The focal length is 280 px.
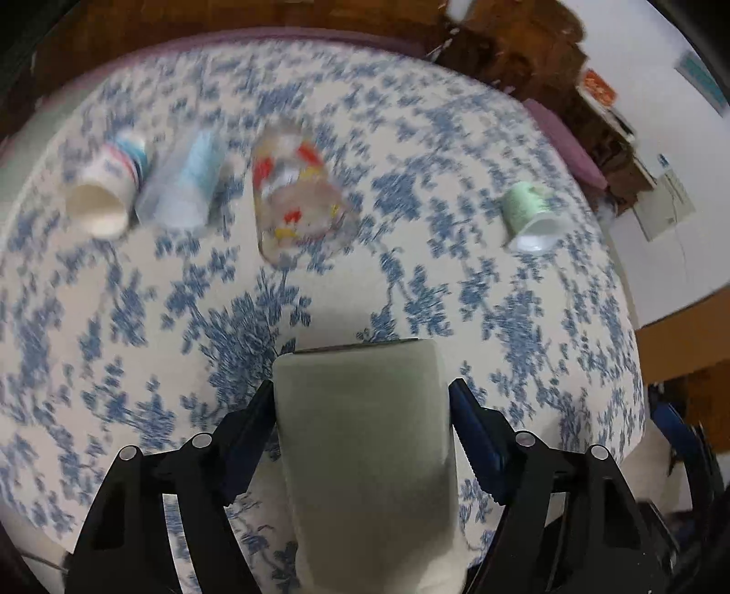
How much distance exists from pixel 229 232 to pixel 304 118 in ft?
0.573

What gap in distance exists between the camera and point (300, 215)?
210 mm

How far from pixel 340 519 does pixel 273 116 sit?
355 millimetres

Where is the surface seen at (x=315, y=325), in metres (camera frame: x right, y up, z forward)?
(-0.034, -0.010, 0.190)

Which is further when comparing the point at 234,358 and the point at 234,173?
the point at 234,173

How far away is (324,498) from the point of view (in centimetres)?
8.3

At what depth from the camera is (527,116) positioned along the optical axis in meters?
0.473

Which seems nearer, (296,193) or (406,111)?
(296,193)

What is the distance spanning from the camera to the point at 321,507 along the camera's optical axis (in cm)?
8.2

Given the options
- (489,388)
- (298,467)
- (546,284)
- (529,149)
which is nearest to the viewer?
(298,467)

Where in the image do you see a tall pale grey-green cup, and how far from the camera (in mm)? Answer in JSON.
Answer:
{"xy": [366, 448], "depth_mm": 88}

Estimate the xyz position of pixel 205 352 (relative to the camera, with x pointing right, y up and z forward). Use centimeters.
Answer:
(-10.5, -2.8, 16.4)

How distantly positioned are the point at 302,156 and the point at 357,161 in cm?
10.6

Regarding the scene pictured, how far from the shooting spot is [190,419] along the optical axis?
14.7 cm

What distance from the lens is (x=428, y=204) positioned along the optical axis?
0.837 feet

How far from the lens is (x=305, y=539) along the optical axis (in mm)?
80

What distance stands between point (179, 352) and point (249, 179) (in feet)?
0.517

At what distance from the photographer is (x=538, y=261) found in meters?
0.275
